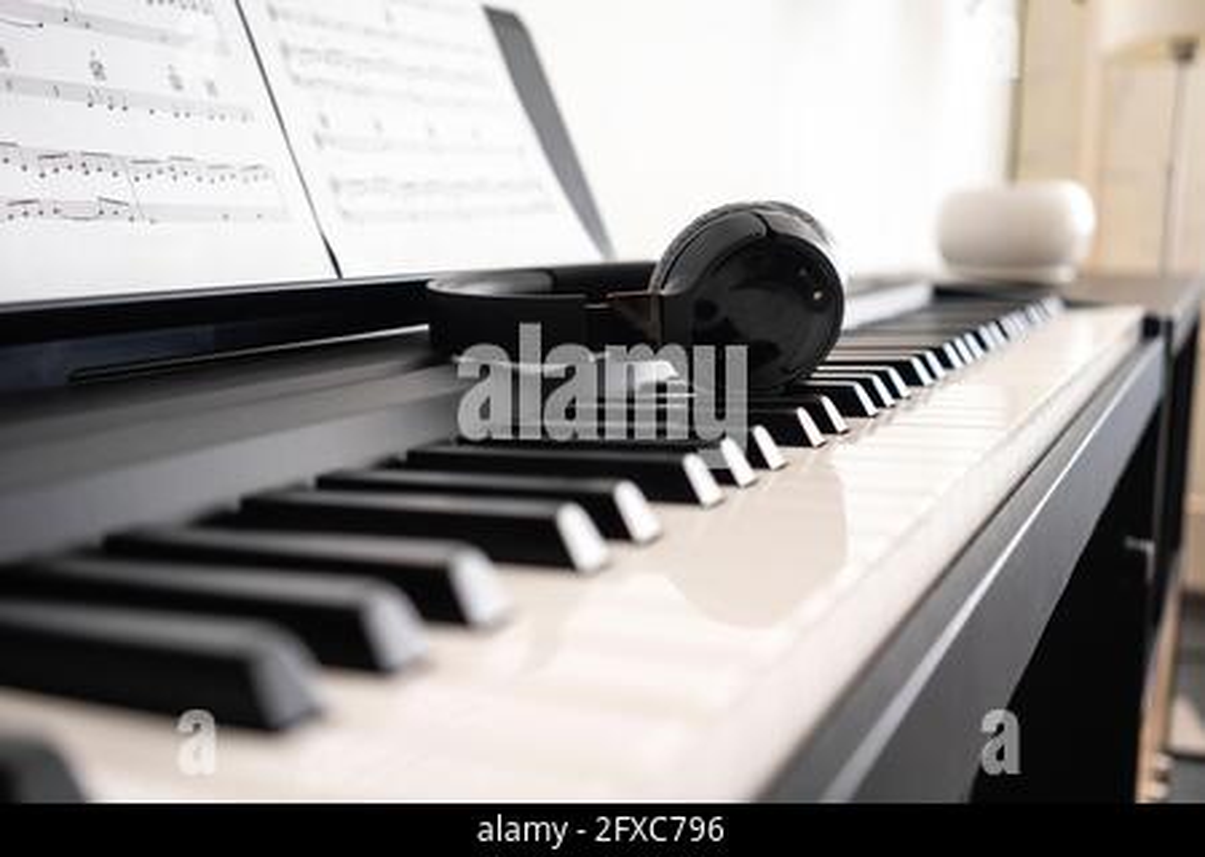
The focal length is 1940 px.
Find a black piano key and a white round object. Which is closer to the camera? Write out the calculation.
Black piano key: pixel (357, 555), depth ≈ 44.5 cm
White round object: pixel (1018, 231), depth ≈ 154.3 cm
Comparison: 44.5 < 154.3
Closer: black piano key
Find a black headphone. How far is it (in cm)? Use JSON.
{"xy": [673, 295], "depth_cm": 65.1}
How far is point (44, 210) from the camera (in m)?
0.62
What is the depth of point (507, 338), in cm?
65.7
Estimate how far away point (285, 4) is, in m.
0.77
